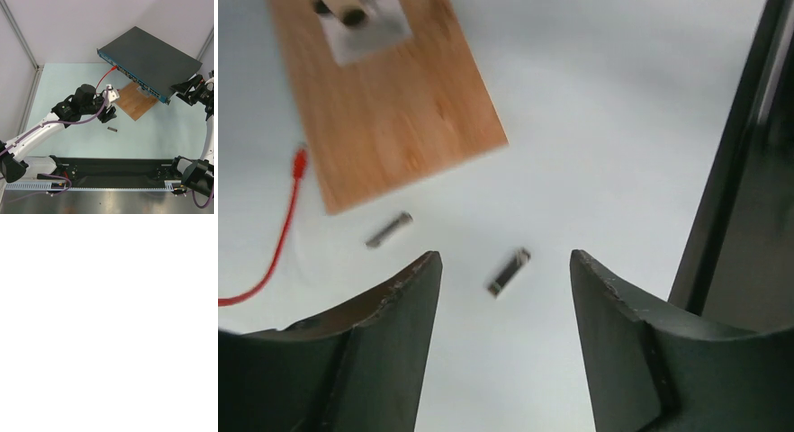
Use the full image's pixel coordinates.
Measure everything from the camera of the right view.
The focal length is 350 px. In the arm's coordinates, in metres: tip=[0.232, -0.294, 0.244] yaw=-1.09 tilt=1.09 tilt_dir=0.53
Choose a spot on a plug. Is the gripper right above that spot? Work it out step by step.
Plug: pixel (300, 162)
Spot straight below the gripper: (526, 279)
Gap right in the image ≈ -0.268 m
Gap up in the image ≈ 0.139 m
Image right, in the arm's axes = (cos(yaw), sin(yaw)) = (cos(-1.09), sin(-1.09)) = (0.462, -0.887)
Image up, in the arm's axes = (-sin(yaw), cos(yaw)) = (0.887, 0.462)
Move = gap right · image right + gap up · image up = -0.268 · (0.462, -0.887) + 0.139 · (0.887, 0.462) = (-0.001, 0.302) m
Goal = tip + move = (0.232, -0.294) + (-0.001, 0.302) = (0.231, 0.008) m
Length of the move = √((-0.001)² + 0.302²) = 0.302 m
Lined up (within 0.02 m)? 0.302 ≥ 0.02, so no
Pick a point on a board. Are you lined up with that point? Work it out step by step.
Board: pixel (389, 108)
Spot straight below the gripper: (526, 279)
Gap right in the image ≈ -0.157 m
Gap up in the image ≈ 0.198 m
Image right, in the arm's axes = (cos(yaw), sin(yaw)) = (cos(-1.09), sin(-1.09)) = (0.462, -0.887)
Image up, in the arm's axes = (-sin(yaw), cos(yaw)) = (0.887, 0.462)
Move = gap right · image right + gap up · image up = -0.157 · (0.462, -0.887) + 0.198 · (0.887, 0.462) = (0.103, 0.231) m
Goal = tip + move = (0.232, -0.294) + (0.103, 0.231) = (0.335, -0.063) m
Length of the move = √(0.103² + 0.231²) = 0.253 m
Lined up (within 0.02 m)? 0.253 ≥ 0.02, so no
